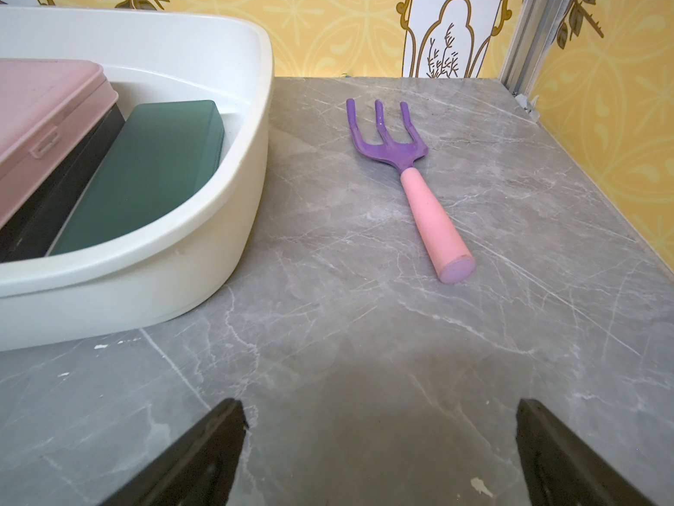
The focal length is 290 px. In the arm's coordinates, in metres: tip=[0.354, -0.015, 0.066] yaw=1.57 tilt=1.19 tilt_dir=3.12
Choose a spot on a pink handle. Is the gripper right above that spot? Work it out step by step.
Pink handle: at (451, 258)
Where the gripper would land: (364, 452)
Offset right in the image ~ 0.052 m
Offset up in the image ~ 0.097 m
Image right, in the arm's axes = (cos(yaw), sin(yaw)) = (cos(1.57), sin(1.57)) = (0.001, 1.000)
Image up, in the arm's axes = (-sin(yaw), cos(yaw)) = (-1.000, 0.001)
Move = offset right * image right + offset up * image up = 0.052 * (0.001, 1.000) + 0.097 * (-1.000, 0.001) = (-0.097, 0.052) m
New position = tip + move = (0.354, -0.015) + (-0.097, 0.052) = (0.257, 0.037) m
Length of the move = sqrt((-0.097)**2 + 0.052**2) = 0.110 m
Lined up (within 0.02 m)? 0.110 >= 0.02, so no
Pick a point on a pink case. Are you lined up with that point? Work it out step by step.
Pink case: at (27, 107)
Where the gripper would land: (364, 452)
Offset right in the image ~ -0.237 m
Offset up in the image ~ 0.169 m
Image right, in the arm's axes = (cos(yaw), sin(yaw)) = (cos(1.57), sin(1.57)) = (0.001, 1.000)
Image up, in the arm's axes = (-sin(yaw), cos(yaw)) = (-1.000, 0.001)
Move = offset right * image right + offset up * image up = -0.237 * (0.001, 1.000) + 0.169 * (-1.000, 0.001) = (-0.169, -0.237) m
New position = tip + move = (0.354, -0.015) + (-0.169, -0.237) = (0.185, -0.252) m
Length of the move = sqrt((-0.169)**2 + (-0.237)**2) = 0.291 m
Lined up (within 0.02 m)? 0.291 >= 0.02, so no
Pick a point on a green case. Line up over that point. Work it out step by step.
Green case: at (160, 161)
Where the gripper would land: (364, 452)
Offset right in the image ~ -0.161 m
Offset up in the image ~ 0.163 m
Image right, in the arm's axes = (cos(yaw), sin(yaw)) = (cos(1.57), sin(1.57)) = (0.001, 1.000)
Image up, in the arm's axes = (-sin(yaw), cos(yaw)) = (-1.000, 0.001)
Move = offset right * image right + offset up * image up = -0.161 * (0.001, 1.000) + 0.163 * (-1.000, 0.001) = (-0.163, -0.161) m
New position = tip + move = (0.354, -0.015) + (-0.163, -0.161) = (0.191, -0.176) m
Length of the move = sqrt((-0.163)**2 + (-0.161)**2) = 0.229 m
Lined up to begin with (within 0.02 m)? 0.229 >= 0.02, so no
